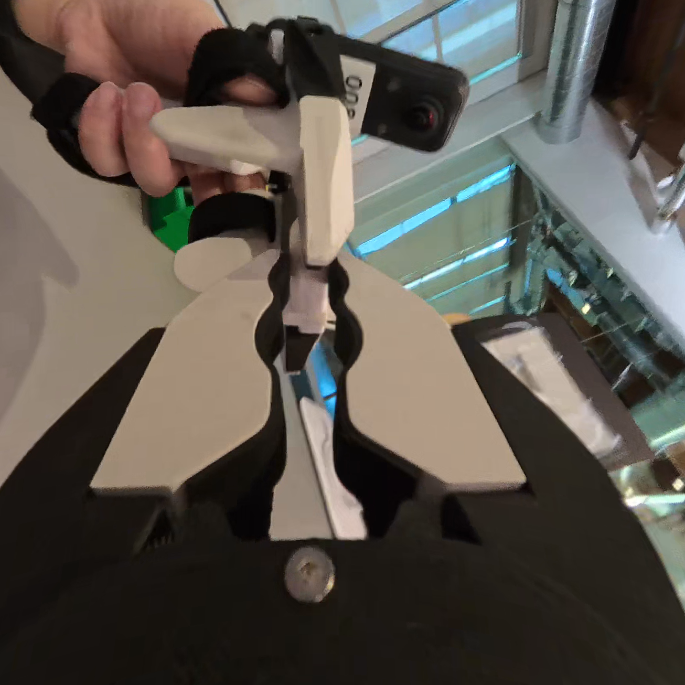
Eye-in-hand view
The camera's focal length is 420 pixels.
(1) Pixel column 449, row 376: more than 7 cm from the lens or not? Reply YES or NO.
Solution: YES.
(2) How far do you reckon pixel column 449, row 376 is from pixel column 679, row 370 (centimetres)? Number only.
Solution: 488.6
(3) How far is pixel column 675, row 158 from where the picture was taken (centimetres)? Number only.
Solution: 304.7
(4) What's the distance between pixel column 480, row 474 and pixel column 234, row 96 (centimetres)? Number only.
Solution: 13.2
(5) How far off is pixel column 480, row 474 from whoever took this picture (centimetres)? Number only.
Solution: 7.1
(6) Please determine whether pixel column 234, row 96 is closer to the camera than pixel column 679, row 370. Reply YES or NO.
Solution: YES.
